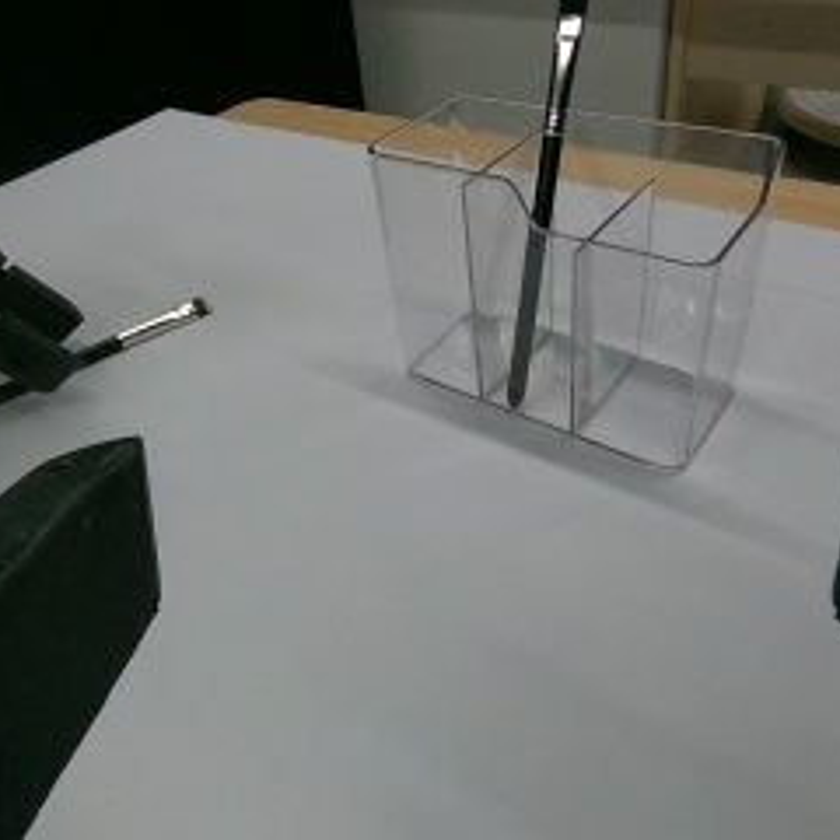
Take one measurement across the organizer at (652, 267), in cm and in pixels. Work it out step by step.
True size ~ 11.4 cm
Opposite edges: (521, 415), (583, 113)
Apparent size = sqrt((583 - 521)**2 + (415 - 113)**2) = 308 px
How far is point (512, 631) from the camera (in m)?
0.231
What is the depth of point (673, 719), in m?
0.204
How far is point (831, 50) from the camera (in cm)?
123.8
